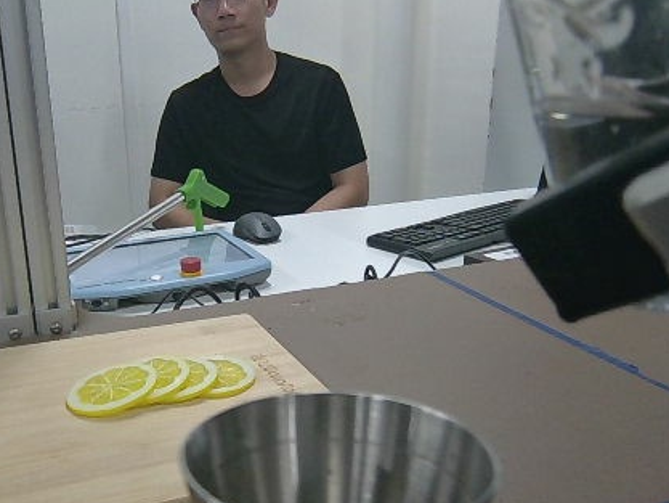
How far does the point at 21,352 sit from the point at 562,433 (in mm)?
379

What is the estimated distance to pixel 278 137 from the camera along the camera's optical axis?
5.850ft

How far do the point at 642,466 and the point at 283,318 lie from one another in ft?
1.04

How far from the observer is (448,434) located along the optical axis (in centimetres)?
13.6

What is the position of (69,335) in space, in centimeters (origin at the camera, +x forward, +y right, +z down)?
(58.8, -21.5, 6.7)

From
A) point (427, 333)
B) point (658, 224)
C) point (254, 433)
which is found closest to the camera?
point (658, 224)

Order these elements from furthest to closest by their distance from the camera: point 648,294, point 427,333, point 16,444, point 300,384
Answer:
point 427,333 → point 300,384 → point 16,444 → point 648,294

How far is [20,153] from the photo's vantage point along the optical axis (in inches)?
21.60

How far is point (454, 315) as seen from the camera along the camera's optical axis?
0.68 m

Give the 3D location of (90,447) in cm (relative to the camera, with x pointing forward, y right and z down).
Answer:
(40.8, -13.8, 11.1)

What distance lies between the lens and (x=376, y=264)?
1173 millimetres

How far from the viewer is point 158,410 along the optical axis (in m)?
0.45

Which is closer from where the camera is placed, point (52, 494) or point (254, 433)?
point (254, 433)

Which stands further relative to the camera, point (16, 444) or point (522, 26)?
point (16, 444)

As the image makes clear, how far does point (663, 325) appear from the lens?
666 mm

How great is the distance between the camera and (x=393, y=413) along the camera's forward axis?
14.2cm

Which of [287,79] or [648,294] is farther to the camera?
[287,79]

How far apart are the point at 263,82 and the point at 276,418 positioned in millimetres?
1712

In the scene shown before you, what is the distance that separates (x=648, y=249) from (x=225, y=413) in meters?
0.07

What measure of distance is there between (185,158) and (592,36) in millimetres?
1760

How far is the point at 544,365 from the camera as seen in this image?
0.58 metres

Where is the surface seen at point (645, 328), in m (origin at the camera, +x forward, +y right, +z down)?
(0.657, 0.263, 0.066)

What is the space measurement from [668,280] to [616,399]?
0.45 m
